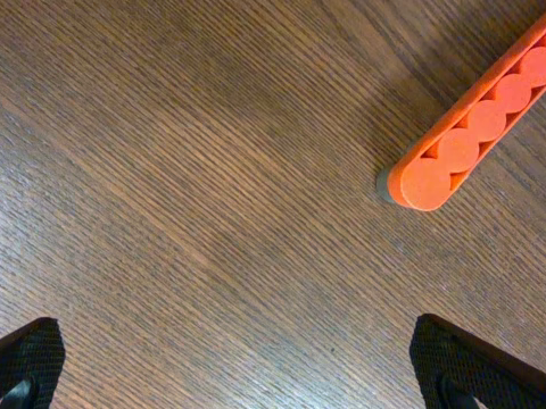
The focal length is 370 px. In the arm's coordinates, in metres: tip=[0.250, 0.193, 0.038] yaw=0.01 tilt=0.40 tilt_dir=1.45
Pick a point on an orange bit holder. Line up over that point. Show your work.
Orange bit holder: at (490, 108)
Spot straight below the gripper: (230, 283)
Error right in the image ≈ 0.088 m
Error up in the image ≈ 0.065 m
Image right, in the arm's axes = (cos(yaw), sin(yaw)) = (cos(0.01), sin(0.01)) = (1.000, 0.010)
Image up, in the arm's axes = (-sin(yaw), cos(yaw)) = (-0.010, 1.000)
Move = error right × image right + error up × image up = 0.088 × (1.000, 0.010) + 0.065 × (-0.010, 1.000) = (0.087, 0.066) m
New position = tip + move = (0.250, 0.193) + (0.087, 0.066) = (0.337, 0.259) m
Distance to move = √(0.087² + 0.066²) = 0.109 m
Lined up before moving (within 0.02 m)? 0.109 ≥ 0.02, so no
